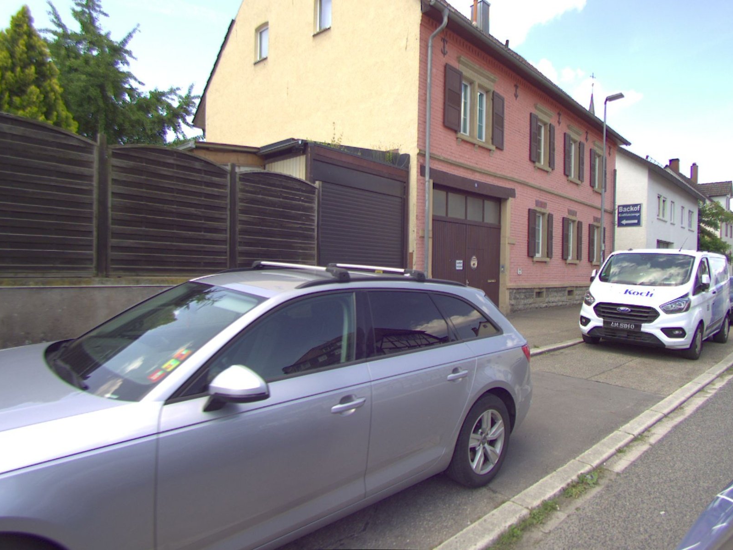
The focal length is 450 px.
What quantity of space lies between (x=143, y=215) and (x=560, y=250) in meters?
14.8

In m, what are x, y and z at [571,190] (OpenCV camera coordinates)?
(7.77, -3.08, 17.26)

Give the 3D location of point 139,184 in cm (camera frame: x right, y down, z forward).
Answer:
(-309, -119, 617)

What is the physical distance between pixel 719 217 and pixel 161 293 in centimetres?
4467

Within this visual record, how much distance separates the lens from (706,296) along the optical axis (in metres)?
8.29

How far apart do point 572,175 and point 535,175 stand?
9.76 feet

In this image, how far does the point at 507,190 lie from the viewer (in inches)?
551

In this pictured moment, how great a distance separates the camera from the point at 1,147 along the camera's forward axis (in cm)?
507

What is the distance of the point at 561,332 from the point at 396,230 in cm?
427

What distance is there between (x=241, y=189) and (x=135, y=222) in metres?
1.77

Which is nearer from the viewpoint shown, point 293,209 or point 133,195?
point 133,195

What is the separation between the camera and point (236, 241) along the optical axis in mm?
7281

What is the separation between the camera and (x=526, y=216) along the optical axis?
14.9 meters

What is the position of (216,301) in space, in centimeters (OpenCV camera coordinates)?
(-83, 14, 253)

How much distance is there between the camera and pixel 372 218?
10.00m

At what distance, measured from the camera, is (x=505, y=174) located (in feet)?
45.0

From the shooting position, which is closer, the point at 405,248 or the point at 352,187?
the point at 352,187

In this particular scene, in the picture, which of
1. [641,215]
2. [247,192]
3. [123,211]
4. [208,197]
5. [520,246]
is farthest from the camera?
[641,215]

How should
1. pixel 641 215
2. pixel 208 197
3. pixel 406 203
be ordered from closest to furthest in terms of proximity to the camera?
pixel 208 197 < pixel 406 203 < pixel 641 215

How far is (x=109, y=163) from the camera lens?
5891mm

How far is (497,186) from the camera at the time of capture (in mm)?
13505

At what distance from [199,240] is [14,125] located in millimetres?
2525
